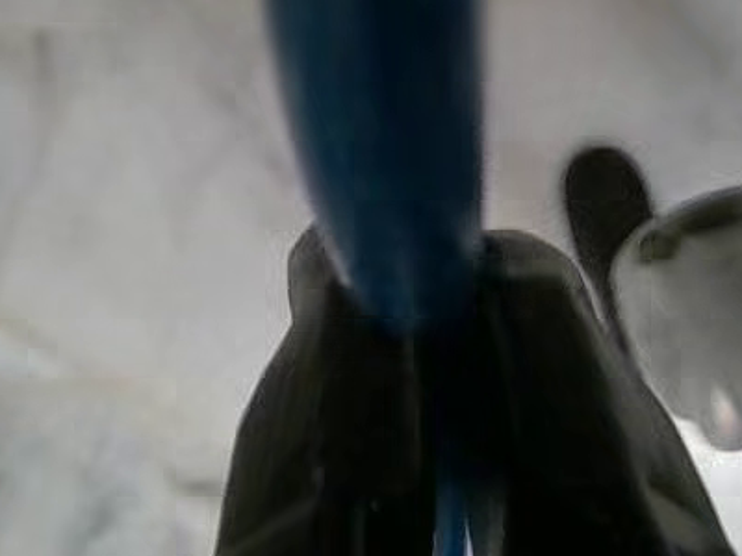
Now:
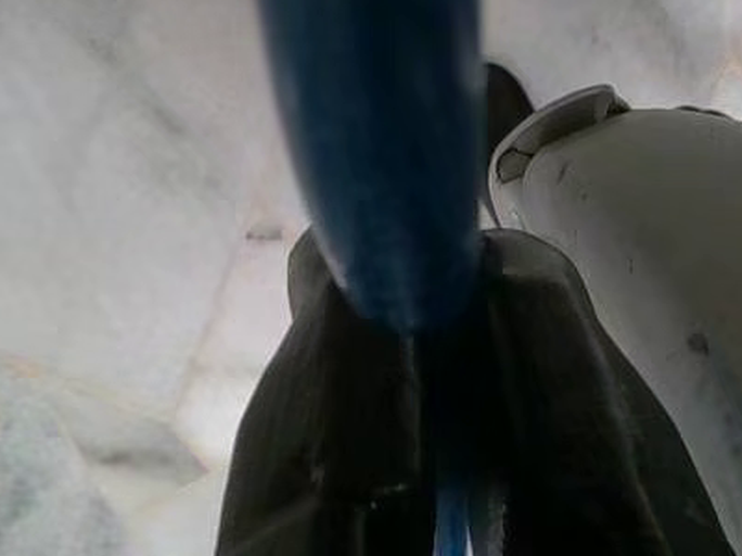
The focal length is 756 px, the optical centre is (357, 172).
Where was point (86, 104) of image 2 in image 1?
[206, 147]
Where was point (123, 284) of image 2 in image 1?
[224, 321]
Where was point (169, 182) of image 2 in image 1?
[279, 228]
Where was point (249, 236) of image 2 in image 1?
hidden
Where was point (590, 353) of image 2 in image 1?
on the gripper
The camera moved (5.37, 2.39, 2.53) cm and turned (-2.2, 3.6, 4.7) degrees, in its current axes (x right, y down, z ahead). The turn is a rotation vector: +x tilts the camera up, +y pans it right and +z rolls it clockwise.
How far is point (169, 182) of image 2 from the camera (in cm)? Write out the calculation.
Match in image 1: (279, 228)
Lens distortion: small
With the camera's turn undone = (279, 228) rotated by (2.2, -3.6, -4.7) degrees = (235, 207)
Disparity in x = 235 − 169 = 66 px
Pixels from centre = 235 − 357 = -122 px
Depth = (focal length × move right − pixels from centre × move ahead) ÷ disparity = (756 × 5.37 − (-122) × 2.53) ÷ 66 = (4059.72 − (-308.66)) ÷ 66 = 4368.38 ÷ 66 = 66.2 cm
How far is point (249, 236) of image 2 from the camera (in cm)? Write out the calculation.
Match in image 1: hidden, so can't triangulate
Estimated depth ≈ 66.4 cm
